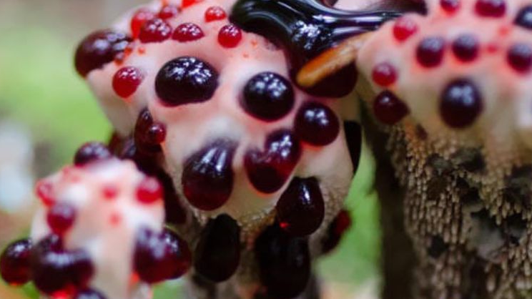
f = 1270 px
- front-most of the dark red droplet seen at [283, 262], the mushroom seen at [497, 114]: The mushroom.
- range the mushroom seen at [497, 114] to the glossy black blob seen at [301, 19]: 2.4 centimeters.
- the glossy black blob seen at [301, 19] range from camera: 12.7 centimeters.
